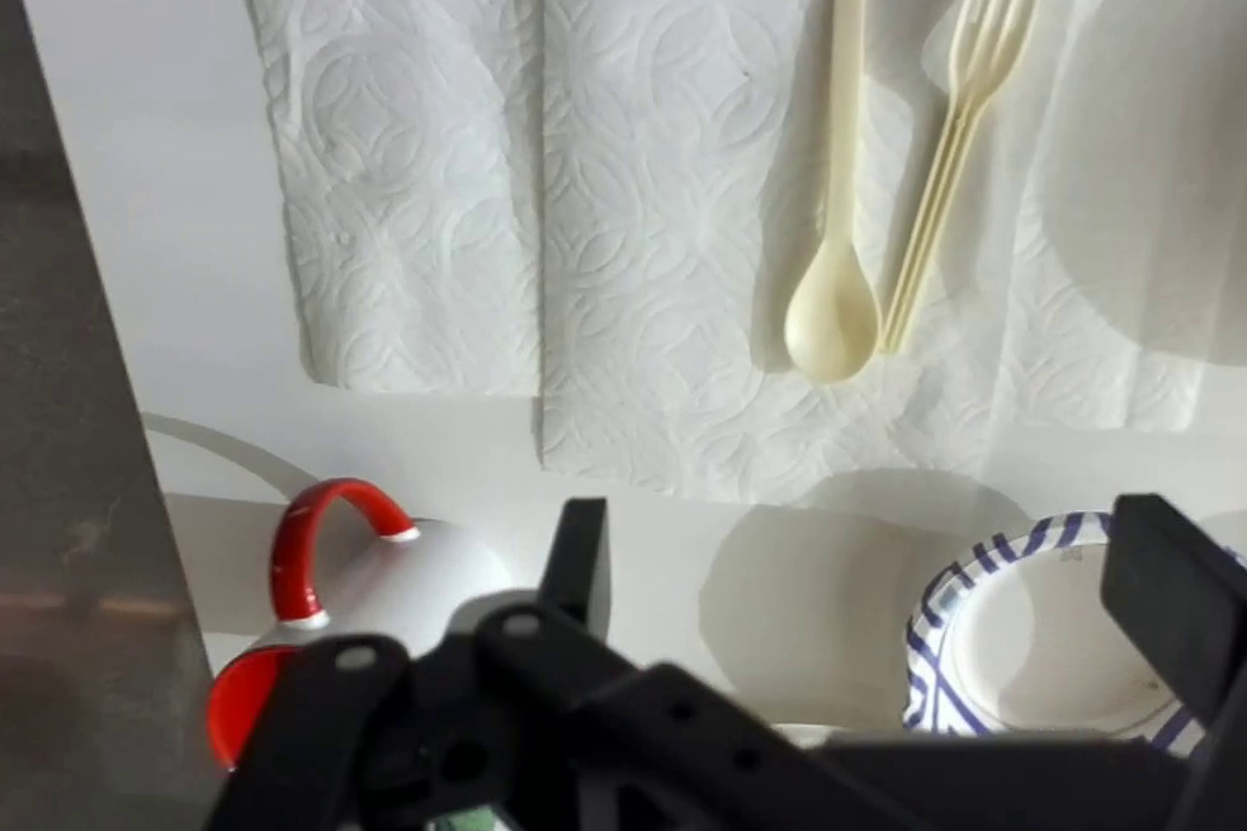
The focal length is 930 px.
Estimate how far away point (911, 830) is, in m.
0.074
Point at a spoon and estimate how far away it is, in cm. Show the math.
Pixel: (830, 326)
Opposite edges: (831, 46), (831, 381)
Size in pixels = 381 - 46 = 335 px
Physical size: about 12.3 cm
Depth = focal length * physical size / size in pixels = 930 * 12.3 / 335 = 34.1 cm
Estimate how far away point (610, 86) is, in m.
0.341
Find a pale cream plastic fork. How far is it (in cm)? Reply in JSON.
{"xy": [993, 50], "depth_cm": 31.4}
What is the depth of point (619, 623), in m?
0.433
